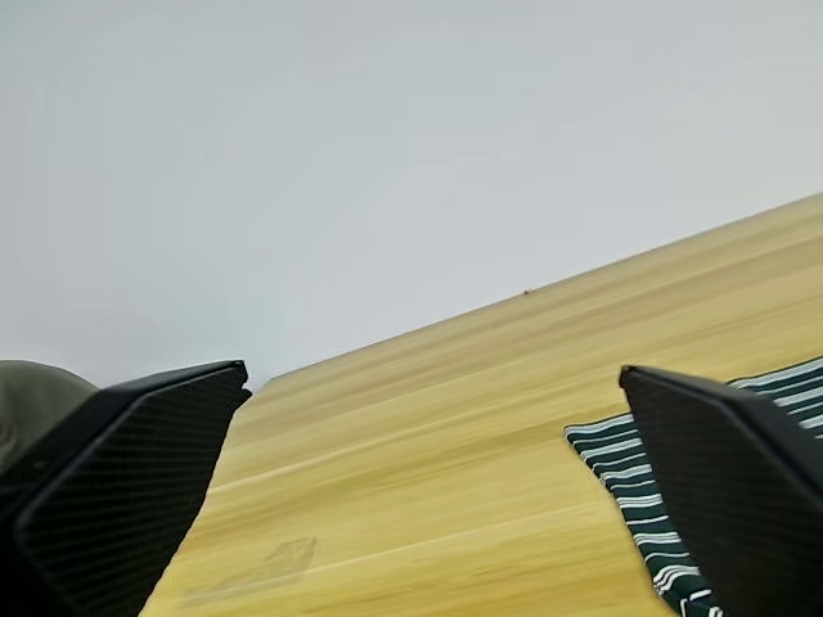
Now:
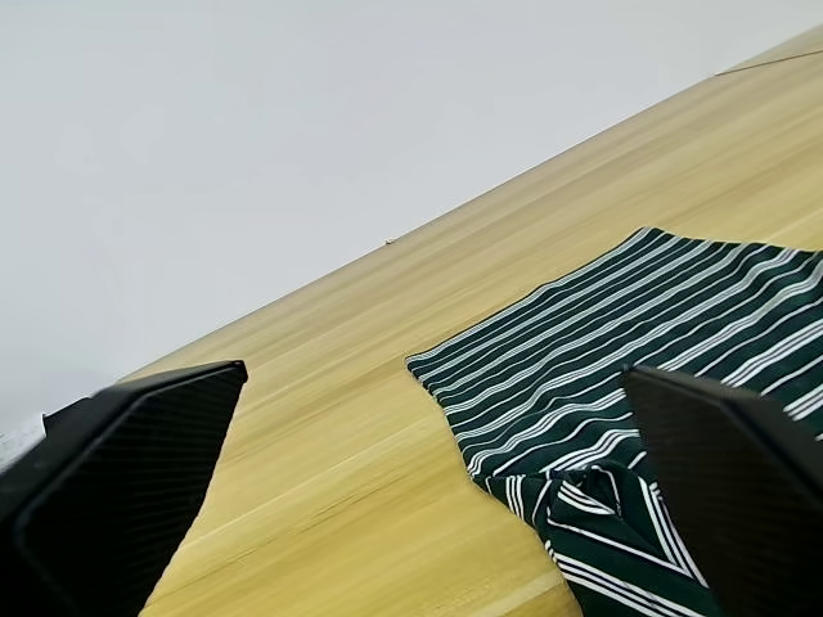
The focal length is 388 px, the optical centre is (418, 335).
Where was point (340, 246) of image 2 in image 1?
[479, 289]
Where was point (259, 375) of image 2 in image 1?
[399, 406]
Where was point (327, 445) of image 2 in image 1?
[476, 500]
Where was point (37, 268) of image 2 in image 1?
[229, 275]
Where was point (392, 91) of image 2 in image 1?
[562, 150]
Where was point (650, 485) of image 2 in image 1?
out of view
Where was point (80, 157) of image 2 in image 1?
[281, 190]
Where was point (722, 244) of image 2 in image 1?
out of view
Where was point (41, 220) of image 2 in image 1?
[241, 237]
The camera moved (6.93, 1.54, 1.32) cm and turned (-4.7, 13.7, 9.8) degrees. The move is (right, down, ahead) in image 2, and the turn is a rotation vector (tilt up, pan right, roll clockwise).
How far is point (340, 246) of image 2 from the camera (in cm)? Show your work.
In image 1: (479, 289)
Lens distortion: small
Corrected for the turn = (479, 289) rotated by (4.7, -13.7, -9.8) degrees = (375, 255)
Parallax in x = 375 − 340 = 35 px
Pixels from centre = 375 − 418 = -43 px
Depth = (focal length × move right − pixels from centre × move ahead) / parallax = (388 × 6.93 − (-43) × 1.32) / 35 = (2688.84 − (-56.76)) / 35 = 2745.6 / 35 = 78.4 cm
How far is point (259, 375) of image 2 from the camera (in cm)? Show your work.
In image 1: (399, 406)
Lens distortion: small
Corrected for the turn = (399, 406) rotated by (4.7, -13.7, -9.8) degrees = (315, 386)
Parallax in x = 315 − 259 = 56 px
Pixels from centre = 315 − 418 = -103 px
Depth = (focal length × move right − pixels from centre × move ahead) / parallax = (388 × 6.93 − (-103) × 1.32) / 56 = (2688.84 − (-135.96)) / 56 = 2824.8 / 56 = 50.4 cm
